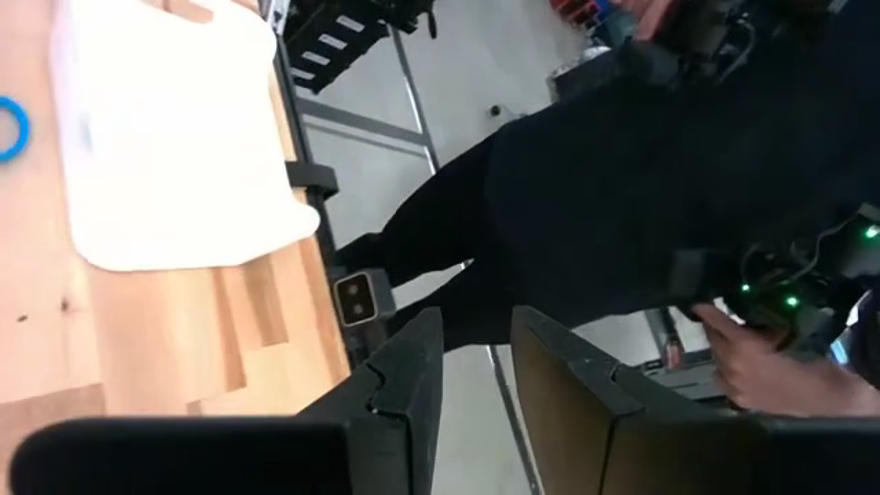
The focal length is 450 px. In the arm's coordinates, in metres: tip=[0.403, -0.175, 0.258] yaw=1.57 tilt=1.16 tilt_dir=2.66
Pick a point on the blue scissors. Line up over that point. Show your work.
Blue scissors: pixel (22, 123)
Going straight down, the gripper lands at: (135, 460)
Offset right in the picture ≈ -0.132 m
Offset up in the picture ≈ 0.178 m
Picture right, in the arm's axes = (cos(yaw), sin(yaw)) = (cos(1.57), sin(1.57)) = (0.001, 1.000)
Picture up, in the arm's axes = (-sin(yaw), cos(yaw)) = (-1.000, 0.001)
Move = offset right × picture right + offset up × picture up = -0.132 × (0.001, 1.000) + 0.178 × (-1.000, 0.001) = (-0.178, -0.132) m
Goal = tip + move = (0.403, -0.175) + (-0.178, -0.132) = (0.225, -0.307) m
Distance to move = √((-0.178)² + (-0.132)²) = 0.222 m
Lined up before moving (within 0.02 m)? 0.222 ≥ 0.02, so no
